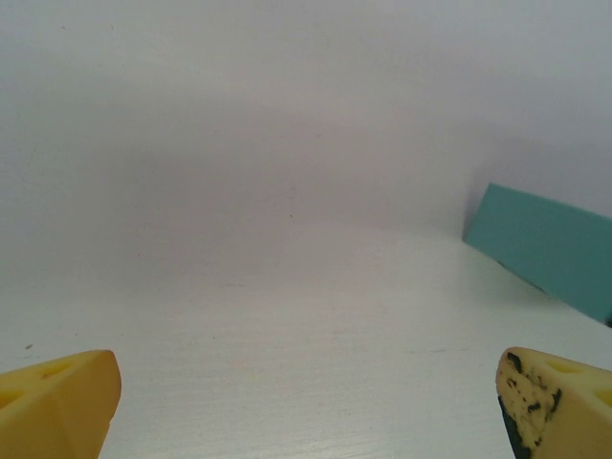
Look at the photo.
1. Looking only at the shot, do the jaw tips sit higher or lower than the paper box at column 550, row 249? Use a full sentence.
In the shot, the jaw tips appear lower than the paper box at column 550, row 249.
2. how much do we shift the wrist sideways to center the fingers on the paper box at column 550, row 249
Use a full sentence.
In the left-right direction, the paper box at column 550, row 249 is displaced from the claw by 0.117 metres to the right.
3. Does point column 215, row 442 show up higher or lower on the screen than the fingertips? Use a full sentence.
Point column 215, row 442 is lower in the photo.
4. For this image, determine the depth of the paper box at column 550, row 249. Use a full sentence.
The z-distance from the camera to the paper box at column 550, row 249 is 0.181 metres.
